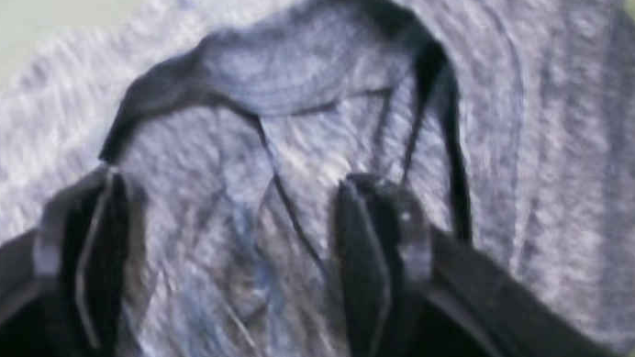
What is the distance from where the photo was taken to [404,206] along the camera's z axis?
0.276 ft

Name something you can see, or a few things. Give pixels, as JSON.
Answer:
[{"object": "T-shirt", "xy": [560, 137]}]

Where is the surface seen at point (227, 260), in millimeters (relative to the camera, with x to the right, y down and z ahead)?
(-21, 19, 113)

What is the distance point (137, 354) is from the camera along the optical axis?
10.6 centimetres

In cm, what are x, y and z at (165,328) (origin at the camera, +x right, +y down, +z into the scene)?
(-3.4, 3.4, 10.7)

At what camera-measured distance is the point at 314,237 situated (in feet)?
0.38

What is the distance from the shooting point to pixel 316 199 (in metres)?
0.12

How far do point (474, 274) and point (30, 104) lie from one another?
0.438ft

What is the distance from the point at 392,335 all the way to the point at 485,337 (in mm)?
18

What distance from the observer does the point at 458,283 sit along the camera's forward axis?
0.07 m

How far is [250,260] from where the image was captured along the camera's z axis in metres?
0.11

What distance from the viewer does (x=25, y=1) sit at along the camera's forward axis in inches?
7.42

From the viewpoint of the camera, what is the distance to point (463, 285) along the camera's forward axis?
0.07 metres

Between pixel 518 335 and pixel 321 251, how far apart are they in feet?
0.18
